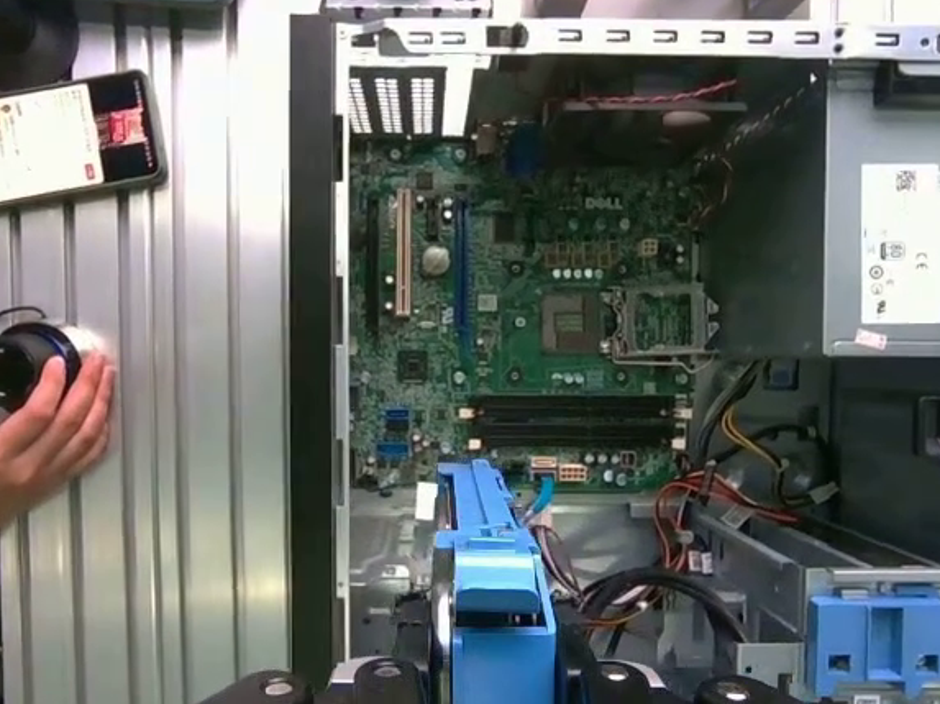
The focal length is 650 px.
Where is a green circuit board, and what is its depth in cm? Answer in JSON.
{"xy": [496, 284], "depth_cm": 45.9}
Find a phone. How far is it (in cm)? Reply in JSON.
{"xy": [77, 137], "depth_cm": 45.7}
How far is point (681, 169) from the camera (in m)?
0.45
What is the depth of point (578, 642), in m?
0.13
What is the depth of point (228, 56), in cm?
46.6
